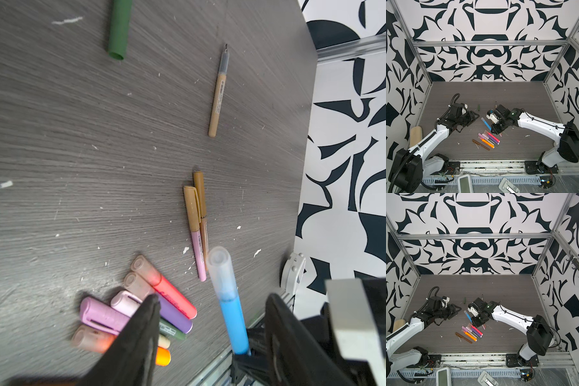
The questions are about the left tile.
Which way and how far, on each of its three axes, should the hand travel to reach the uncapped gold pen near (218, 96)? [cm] Head 1.4 cm to the right, 5.6 cm up and 25.0 cm forward.
